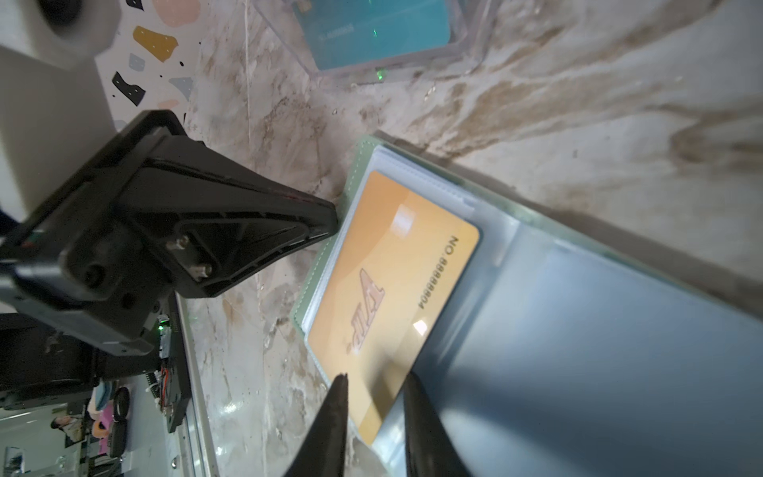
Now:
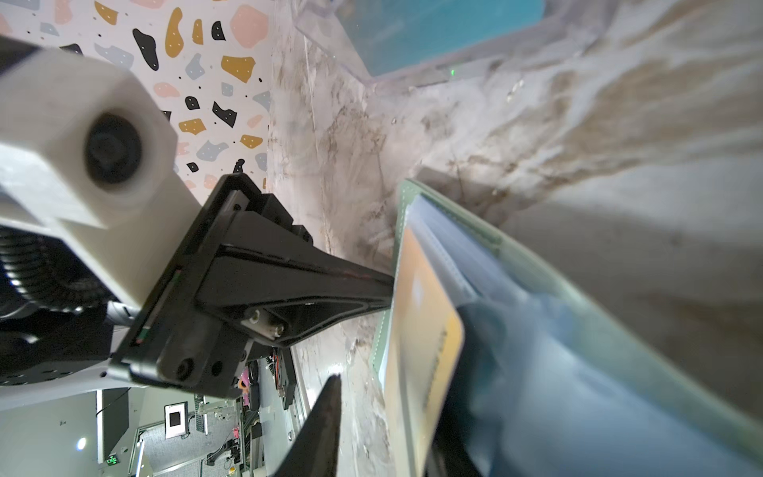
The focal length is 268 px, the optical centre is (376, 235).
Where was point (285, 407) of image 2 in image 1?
[171, 429]
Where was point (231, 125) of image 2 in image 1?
[136, 103]
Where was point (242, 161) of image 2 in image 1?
hidden
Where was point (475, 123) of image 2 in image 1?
[401, 115]
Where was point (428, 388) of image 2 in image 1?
moved
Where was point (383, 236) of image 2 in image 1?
hidden
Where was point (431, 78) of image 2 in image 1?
[370, 78]
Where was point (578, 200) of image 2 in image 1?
[465, 166]
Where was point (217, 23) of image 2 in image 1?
out of view
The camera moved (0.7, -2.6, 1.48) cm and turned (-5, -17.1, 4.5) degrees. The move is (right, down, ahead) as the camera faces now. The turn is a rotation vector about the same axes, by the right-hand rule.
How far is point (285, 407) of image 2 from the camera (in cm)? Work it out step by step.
Same point in image 1: (171, 429)
Lens distortion: small, but non-square pixels can throw off triangulation
Depth ~ 35.4 cm
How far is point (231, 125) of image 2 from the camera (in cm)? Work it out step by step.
Same point in image 1: (136, 103)
Lens distortion: small
With the camera's turn undone = (136, 103) rotated by (5, 17.1, -4.5) degrees = (238, 115)
Parallax in y = 115 - 125 = -10 px
Pixels from centre = 115 - 235 = -120 px
Depth = (focal length * move down - pixels from centre * move ahead) / parallax = (268 * (-2.6) - (-120) * 1.48) / (-10) = (-696.8 - (-177.6)) / (-10) = -519.2 / (-10) = 51.9 cm
